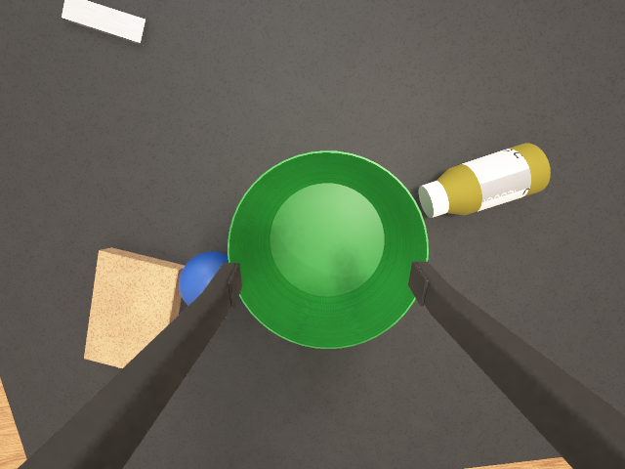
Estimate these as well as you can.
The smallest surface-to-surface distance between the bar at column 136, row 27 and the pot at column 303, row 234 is 19.1 centimetres.
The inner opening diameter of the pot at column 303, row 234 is 14.5 centimetres.
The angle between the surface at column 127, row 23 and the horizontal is 0 degrees.
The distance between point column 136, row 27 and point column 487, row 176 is 34.2 centimetres.
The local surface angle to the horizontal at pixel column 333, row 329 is 80 degrees.
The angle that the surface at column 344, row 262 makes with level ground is 0 degrees.
